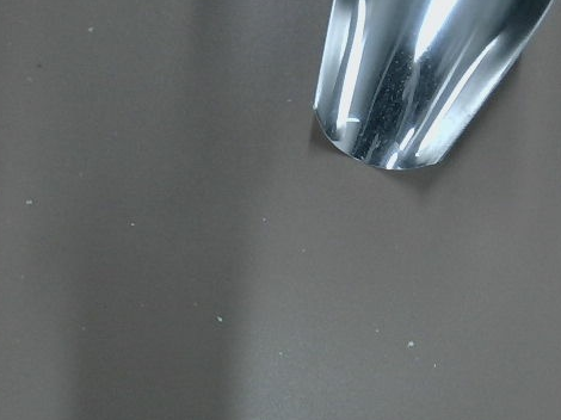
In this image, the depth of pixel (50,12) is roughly 11.5 inches.
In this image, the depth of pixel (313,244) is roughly 11.3 inches.
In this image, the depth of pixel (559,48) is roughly 10.9 inches.
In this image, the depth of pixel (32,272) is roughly 11.6 inches.
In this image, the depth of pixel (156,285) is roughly 11.5 inches.
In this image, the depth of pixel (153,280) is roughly 11.5 inches.
